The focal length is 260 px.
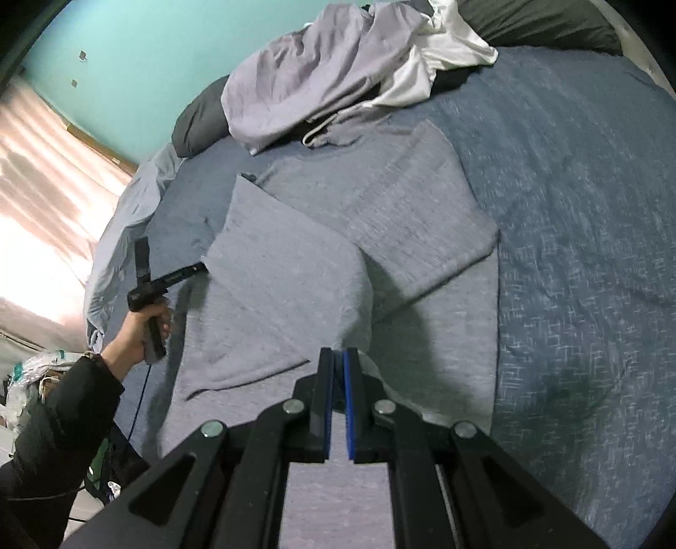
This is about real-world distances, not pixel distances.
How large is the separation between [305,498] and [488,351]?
23.7cm

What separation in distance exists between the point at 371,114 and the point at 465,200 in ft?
0.997

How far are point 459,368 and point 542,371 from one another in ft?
0.272

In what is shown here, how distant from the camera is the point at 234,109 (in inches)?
21.10

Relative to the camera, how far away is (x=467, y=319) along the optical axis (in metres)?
0.220

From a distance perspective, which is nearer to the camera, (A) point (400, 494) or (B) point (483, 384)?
(A) point (400, 494)

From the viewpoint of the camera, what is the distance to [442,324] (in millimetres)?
232

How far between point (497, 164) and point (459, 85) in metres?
0.281

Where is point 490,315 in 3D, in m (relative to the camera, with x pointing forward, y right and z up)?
(0.209, 0.141, -0.025)

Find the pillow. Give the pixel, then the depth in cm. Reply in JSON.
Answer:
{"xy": [198, 123], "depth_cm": 82.3}

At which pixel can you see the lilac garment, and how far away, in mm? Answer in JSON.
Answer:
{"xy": [303, 72], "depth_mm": 482}

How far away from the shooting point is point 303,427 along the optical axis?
7.2cm

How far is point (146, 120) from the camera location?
3.439ft

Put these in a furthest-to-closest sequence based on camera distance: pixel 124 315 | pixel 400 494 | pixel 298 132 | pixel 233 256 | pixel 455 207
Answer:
pixel 124 315
pixel 298 132
pixel 233 256
pixel 455 207
pixel 400 494

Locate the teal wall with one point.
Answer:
(140,55)

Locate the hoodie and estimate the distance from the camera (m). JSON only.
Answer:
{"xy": [379, 220], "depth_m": 0.303}

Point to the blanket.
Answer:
(591, 252)

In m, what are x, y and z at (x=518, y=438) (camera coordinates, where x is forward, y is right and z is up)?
(0.154, 0.155, -0.129)

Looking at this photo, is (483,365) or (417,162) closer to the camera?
(483,365)

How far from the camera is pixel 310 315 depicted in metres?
0.296

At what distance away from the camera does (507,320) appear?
0.208 meters

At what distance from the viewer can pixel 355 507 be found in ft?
0.603
